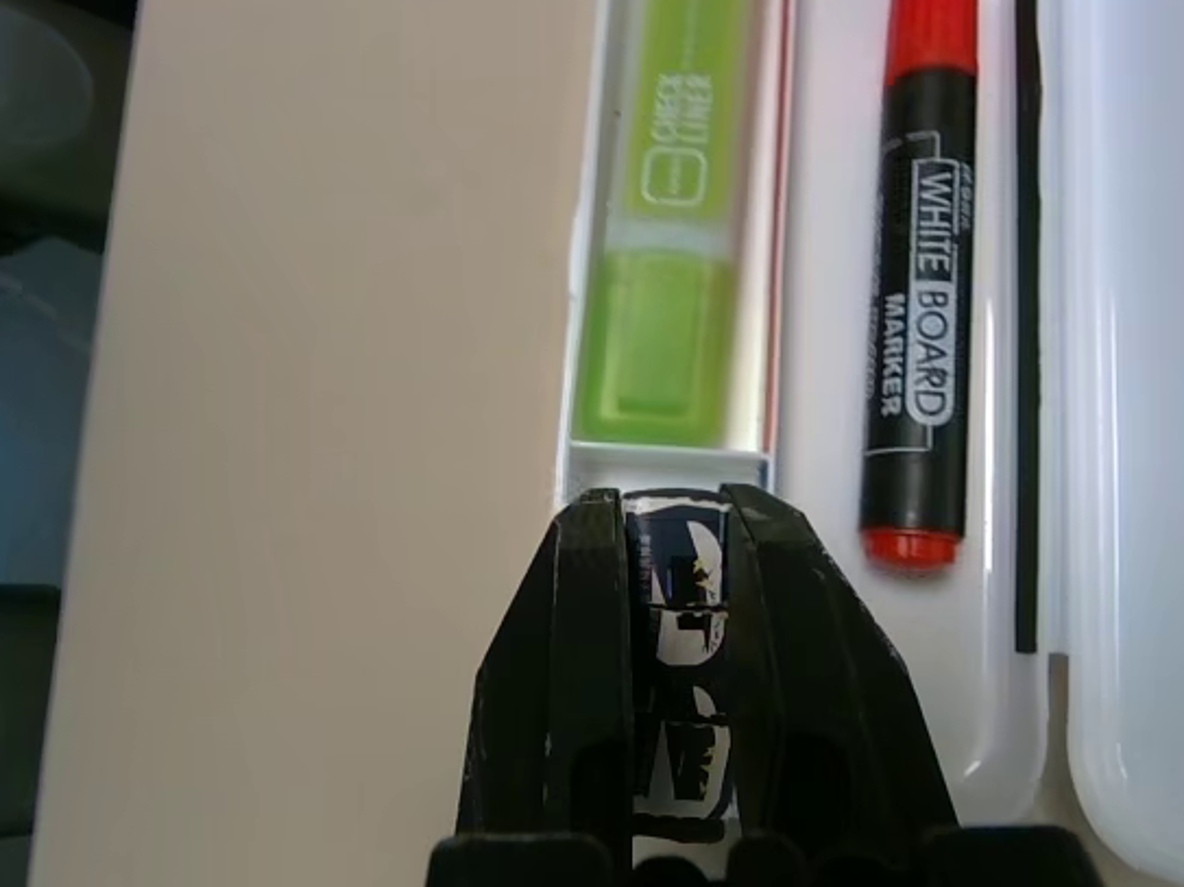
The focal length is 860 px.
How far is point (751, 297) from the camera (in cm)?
16.4
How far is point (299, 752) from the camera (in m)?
0.158
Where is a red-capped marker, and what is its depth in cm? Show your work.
Pixel: (923, 288)
Edge pixels: (876, 256), (970, 259)
Apparent size = √((970 - 876)² + (259 - 256)²) = 94 px
True size ≈ 1.6 cm
Depth = focal length × true size / apparent size = 860 × 1.6 / 94 = 14.6 cm
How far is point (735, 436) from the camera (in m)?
0.158
